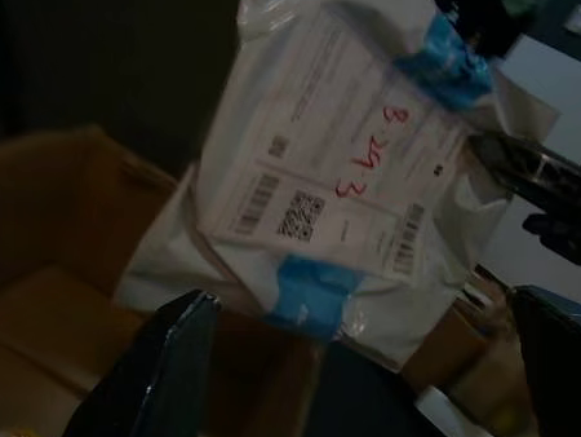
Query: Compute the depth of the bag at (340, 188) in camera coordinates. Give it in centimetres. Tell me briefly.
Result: About 27.6 centimeters from the camera.
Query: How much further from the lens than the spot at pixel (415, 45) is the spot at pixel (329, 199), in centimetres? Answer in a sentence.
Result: It's 3.6 centimeters deeper.
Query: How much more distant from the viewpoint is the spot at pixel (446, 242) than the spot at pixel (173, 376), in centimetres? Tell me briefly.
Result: Around 22.7 centimeters deeper.
